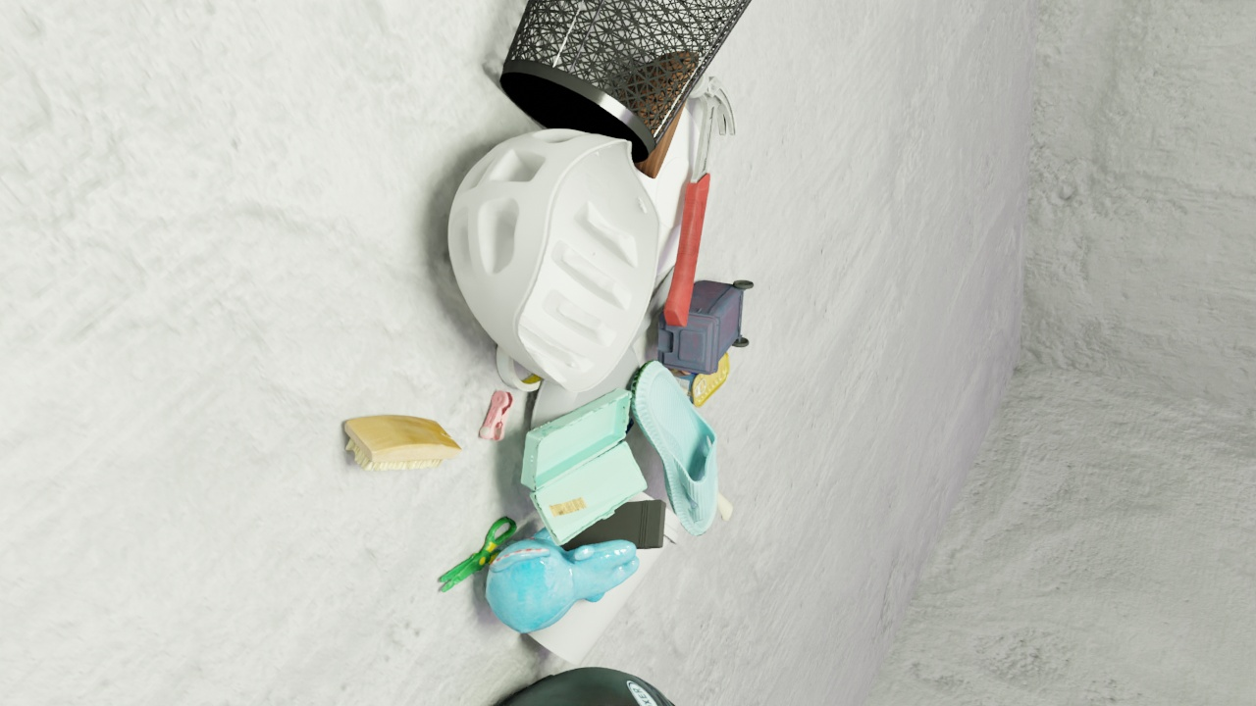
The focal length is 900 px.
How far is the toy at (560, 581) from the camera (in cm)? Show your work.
Edge pixels: (496, 617), (634, 544)
Actual span across the view ≈ 18.1 cm
Span in the image = √((634 − 496)² + (617 − 544)²) = 156 px
Distance = focal length × actual span / span in the image = 900 × 18.1 / 156 = 104.4 cm
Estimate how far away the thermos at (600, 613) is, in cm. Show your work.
Edge pixels: (660, 499), (543, 648)
Actual span across the view ≈ 24.3 cm
Span in the image = √((660 − 543)² + (648 − 499)²) = 189 px
Distance = focal length × actual span / span in the image = 900 × 24.3 / 189 = 115.7 cm
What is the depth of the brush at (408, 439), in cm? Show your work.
Edge pixels: (345, 448), (458, 444)
Actual span across the view ≈ 10.8 cm
Span in the image = √((458 − 345)² + (448 − 444)²) = 113 px
Distance = focal length × actual span / span in the image = 900 × 10.8 / 113 = 86.0 cm
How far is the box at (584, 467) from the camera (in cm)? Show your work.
Edge pixels: (520, 476), (629, 420)
Actual span across the view ≈ 14.1 cm
Span in the image = √((629 − 520)² + (476 − 420)²) = 123 px
Distance = focal length × actual span / span in the image = 900 × 14.1 / 123 = 103.2 cm
